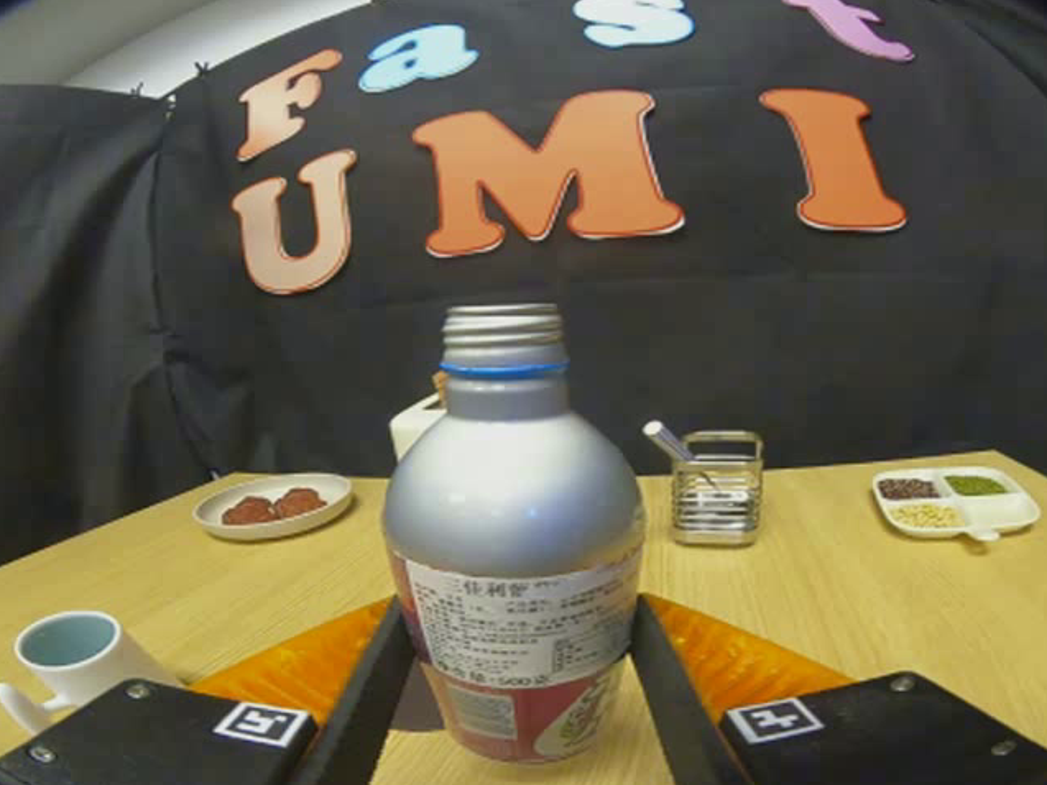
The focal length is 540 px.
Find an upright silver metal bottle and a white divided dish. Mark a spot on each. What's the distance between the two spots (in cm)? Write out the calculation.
Upright silver metal bottle: pixel (513, 531), depth ≈ 10.5 cm
White divided dish: pixel (955, 501), depth ≈ 37.5 cm
Gap in the image plane ≈ 42.8 cm
Depth gap = 37.5 - 10.5 = 27.0 cm
Total distance = √(gap in the image plane² + depth gap²) = √(42.8² + 27.0²) = 50.6 cm
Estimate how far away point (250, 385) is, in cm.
96.1
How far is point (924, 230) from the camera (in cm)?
53.6
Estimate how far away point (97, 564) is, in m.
0.501
